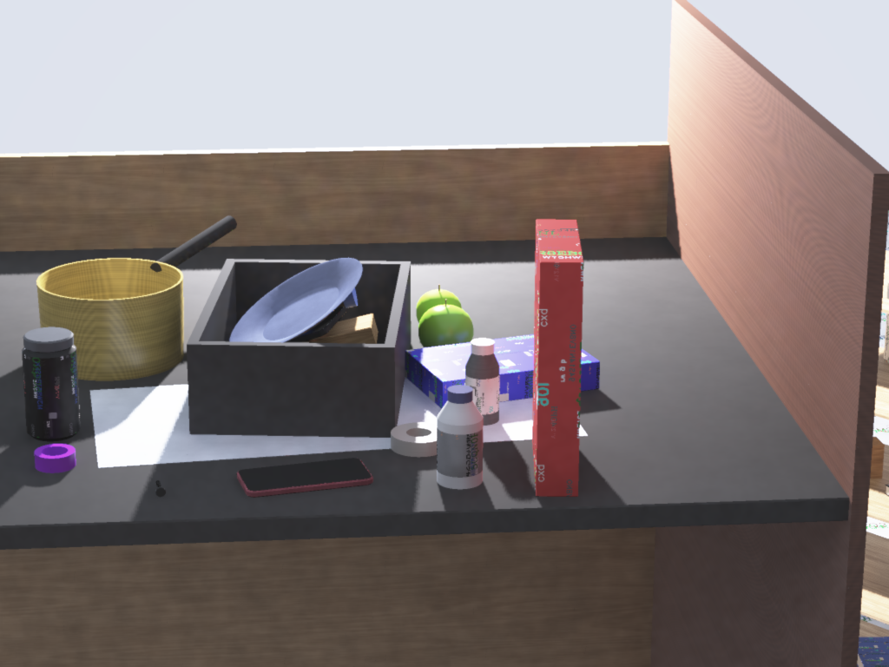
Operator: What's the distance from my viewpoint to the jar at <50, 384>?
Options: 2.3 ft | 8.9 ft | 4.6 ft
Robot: 8.9 ft
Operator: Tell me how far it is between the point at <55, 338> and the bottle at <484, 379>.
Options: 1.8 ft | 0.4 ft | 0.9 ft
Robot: 1.8 ft
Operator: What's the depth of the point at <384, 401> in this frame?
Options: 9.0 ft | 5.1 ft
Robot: 9.0 ft
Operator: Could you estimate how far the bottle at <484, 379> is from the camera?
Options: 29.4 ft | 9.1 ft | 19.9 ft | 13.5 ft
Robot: 9.1 ft
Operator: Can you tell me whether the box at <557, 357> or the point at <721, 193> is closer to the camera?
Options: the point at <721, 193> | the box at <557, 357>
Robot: the box at <557, 357>
